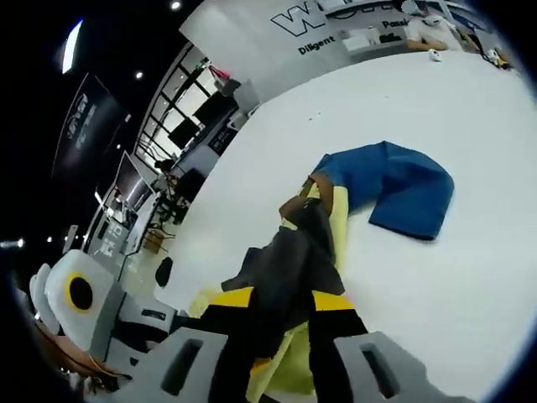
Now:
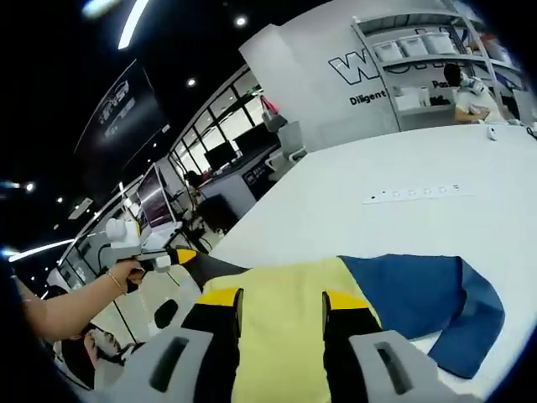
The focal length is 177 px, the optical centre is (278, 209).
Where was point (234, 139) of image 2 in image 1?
[193, 114]
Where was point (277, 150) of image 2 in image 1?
[236, 112]
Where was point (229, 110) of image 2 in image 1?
[182, 89]
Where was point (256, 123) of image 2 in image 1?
[211, 93]
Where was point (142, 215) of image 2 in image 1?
[127, 216]
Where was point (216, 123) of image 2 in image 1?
[173, 105]
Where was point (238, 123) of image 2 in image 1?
[194, 98]
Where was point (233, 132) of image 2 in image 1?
[191, 108]
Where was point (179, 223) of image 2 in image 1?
[158, 193]
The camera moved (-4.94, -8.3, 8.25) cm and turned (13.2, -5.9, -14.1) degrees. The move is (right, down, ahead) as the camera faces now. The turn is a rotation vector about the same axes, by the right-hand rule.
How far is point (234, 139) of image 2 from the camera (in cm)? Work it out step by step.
Same point in image 1: (193, 114)
Lens distortion: too large to triangulate
Depth by eye ≈ 372.2 cm
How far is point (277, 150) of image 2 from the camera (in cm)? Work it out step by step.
Same point in image 1: (236, 112)
Lens distortion: too large to triangulate
Depth by eye ≈ 244.4 cm
